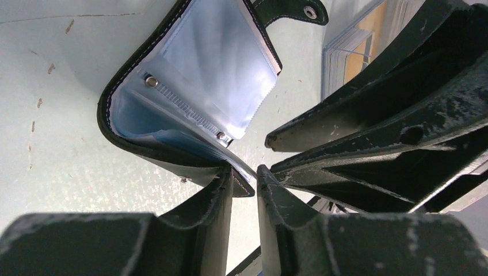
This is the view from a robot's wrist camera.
### Can you confirm the card holder at <183, 95> lies to the right of the end effector?
[1] Yes [2] No
2

